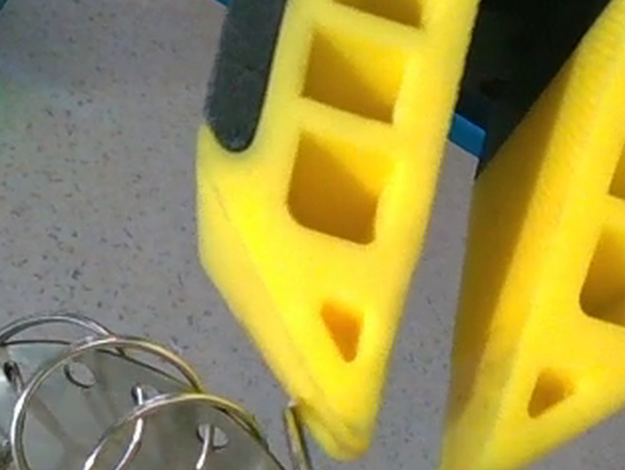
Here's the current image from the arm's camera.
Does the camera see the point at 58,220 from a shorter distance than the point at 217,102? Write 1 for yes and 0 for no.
0

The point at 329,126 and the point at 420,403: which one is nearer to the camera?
point at 329,126

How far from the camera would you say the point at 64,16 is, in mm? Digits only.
477

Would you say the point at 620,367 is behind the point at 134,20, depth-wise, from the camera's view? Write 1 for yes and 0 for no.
0

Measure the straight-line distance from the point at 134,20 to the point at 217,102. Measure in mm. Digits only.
466

